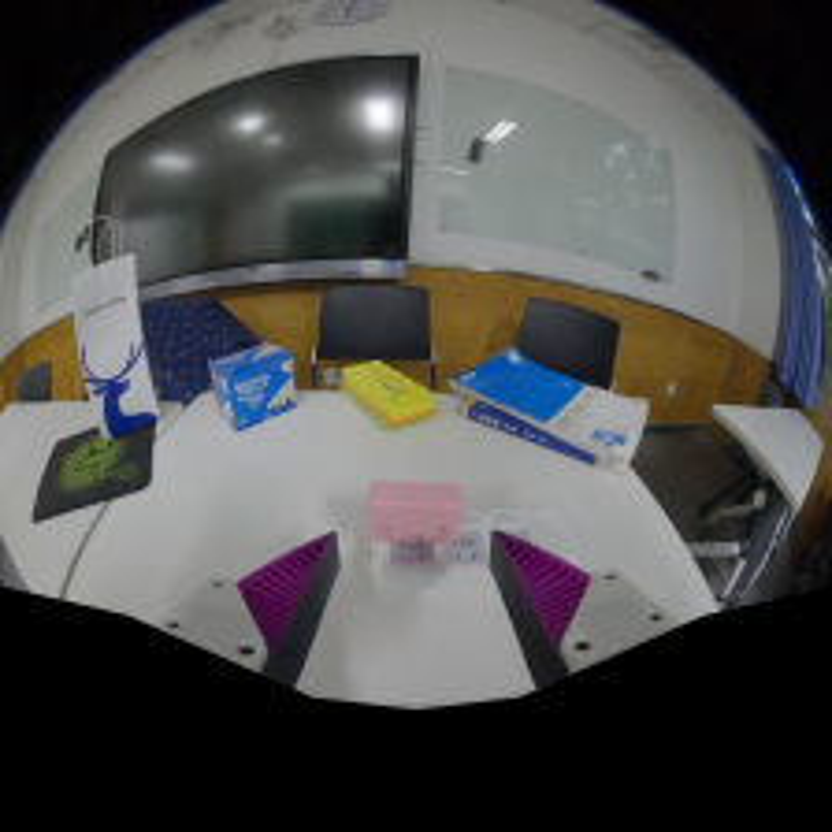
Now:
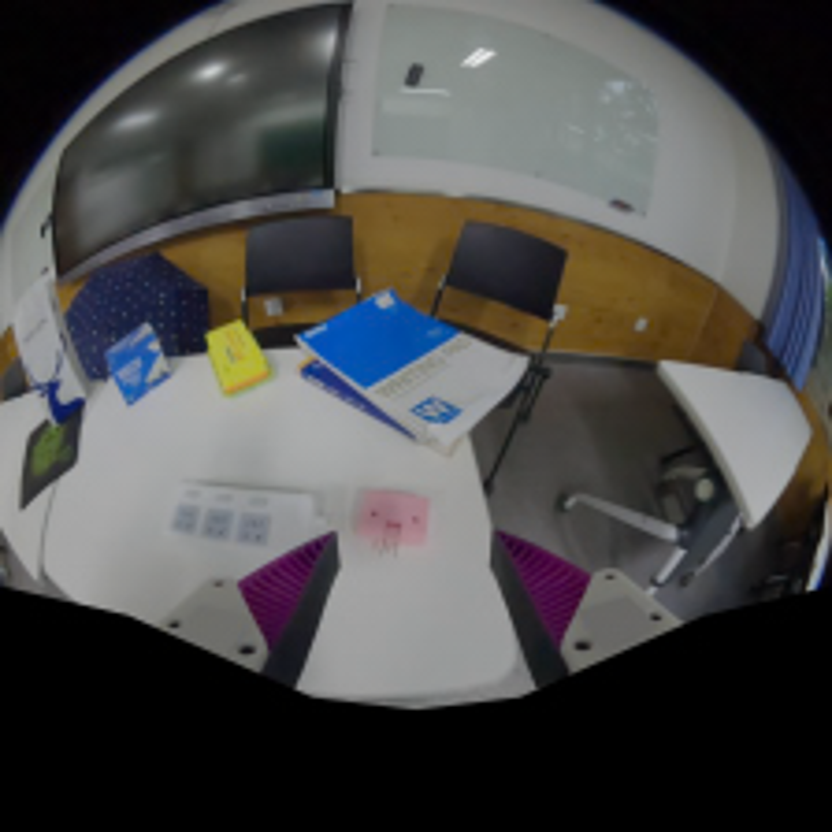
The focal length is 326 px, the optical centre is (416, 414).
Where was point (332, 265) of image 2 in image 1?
[408, 335]
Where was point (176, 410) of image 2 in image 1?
[321, 439]
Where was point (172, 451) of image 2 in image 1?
[334, 480]
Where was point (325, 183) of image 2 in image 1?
[398, 253]
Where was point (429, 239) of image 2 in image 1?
[489, 316]
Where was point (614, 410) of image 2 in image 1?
[655, 472]
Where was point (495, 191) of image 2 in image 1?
[547, 269]
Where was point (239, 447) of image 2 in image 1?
[431, 476]
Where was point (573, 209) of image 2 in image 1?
[612, 283]
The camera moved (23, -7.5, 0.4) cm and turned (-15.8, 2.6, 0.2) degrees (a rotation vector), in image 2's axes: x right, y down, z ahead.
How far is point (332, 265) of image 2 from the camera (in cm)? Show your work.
In image 1: (408, 335)
Lens distortion: too large to triangulate
Depth ≈ 109.9 cm
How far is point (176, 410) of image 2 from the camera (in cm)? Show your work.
In image 1: (321, 439)
Lens distortion: too large to triangulate
Depth ≈ 40.6 cm
